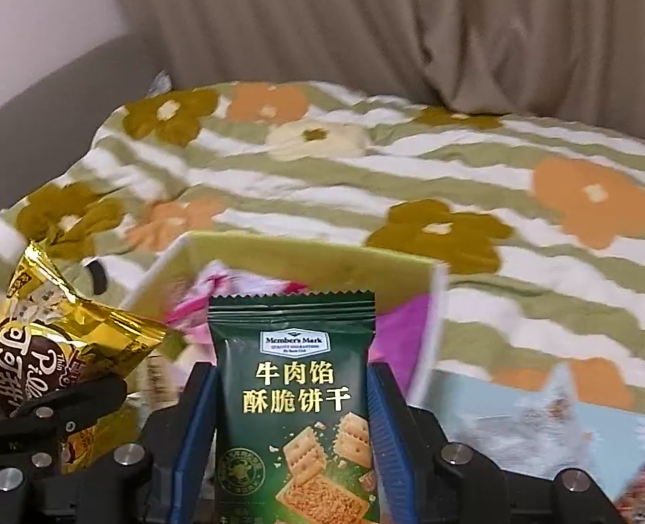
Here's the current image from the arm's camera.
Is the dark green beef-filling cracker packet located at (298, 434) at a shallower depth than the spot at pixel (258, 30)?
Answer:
yep
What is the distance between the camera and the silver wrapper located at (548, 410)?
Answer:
25.6 cm
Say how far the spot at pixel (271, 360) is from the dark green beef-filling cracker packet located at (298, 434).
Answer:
2.2 cm
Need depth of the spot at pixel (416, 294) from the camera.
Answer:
30.9 cm
